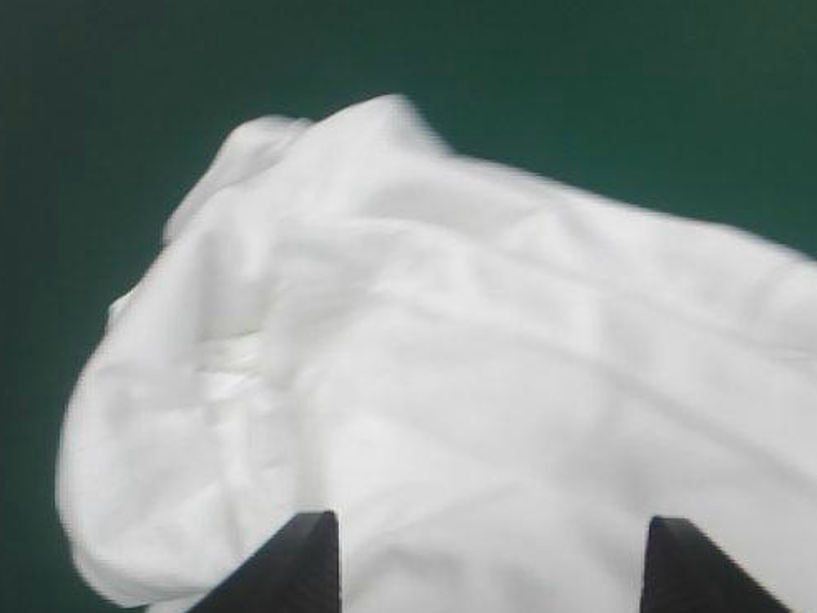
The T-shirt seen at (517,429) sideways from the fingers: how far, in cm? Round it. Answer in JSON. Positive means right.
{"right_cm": 1}
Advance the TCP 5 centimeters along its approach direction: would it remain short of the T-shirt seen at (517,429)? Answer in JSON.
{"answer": true}
